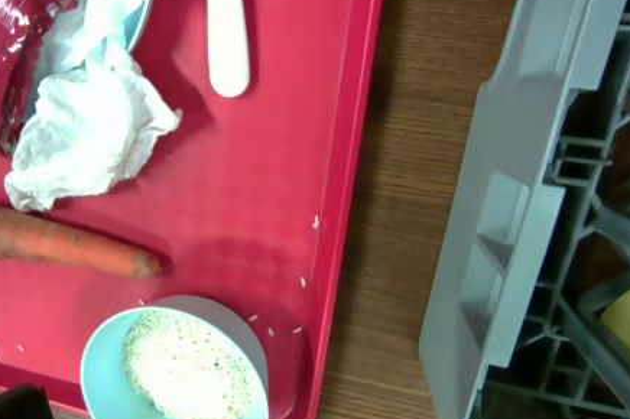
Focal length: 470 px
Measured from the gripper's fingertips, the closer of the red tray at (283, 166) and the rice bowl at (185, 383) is the red tray.
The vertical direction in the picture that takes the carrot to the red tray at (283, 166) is up.
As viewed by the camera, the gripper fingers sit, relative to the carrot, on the right.
